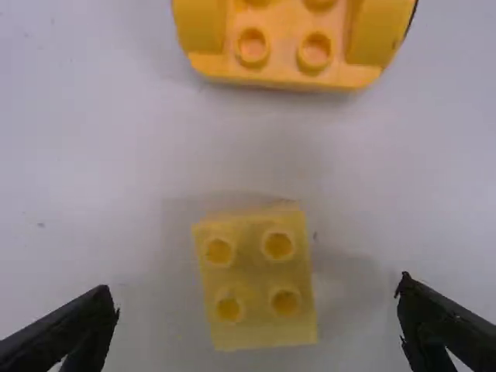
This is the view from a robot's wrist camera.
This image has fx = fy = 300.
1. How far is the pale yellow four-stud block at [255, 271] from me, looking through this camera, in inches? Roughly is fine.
That's 3 inches.
